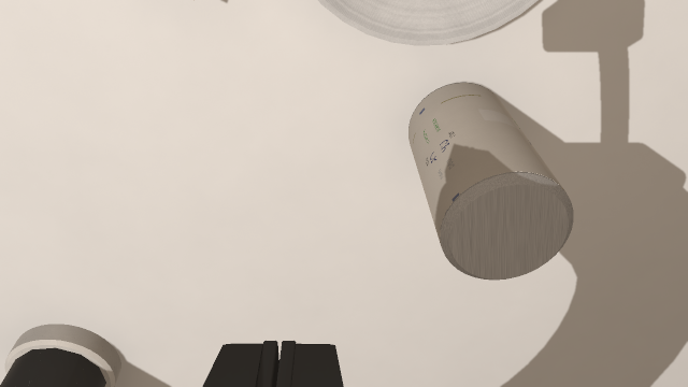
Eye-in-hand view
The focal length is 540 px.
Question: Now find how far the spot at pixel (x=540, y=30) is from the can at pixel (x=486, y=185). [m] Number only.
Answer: 0.139

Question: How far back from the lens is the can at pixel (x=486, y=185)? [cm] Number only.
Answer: 24.9

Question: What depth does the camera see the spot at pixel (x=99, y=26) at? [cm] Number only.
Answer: 32.0

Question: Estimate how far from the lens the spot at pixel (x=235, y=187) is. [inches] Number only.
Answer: 15.1

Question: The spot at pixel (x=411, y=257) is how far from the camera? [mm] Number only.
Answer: 426

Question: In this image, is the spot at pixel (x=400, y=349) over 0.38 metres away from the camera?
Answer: Yes

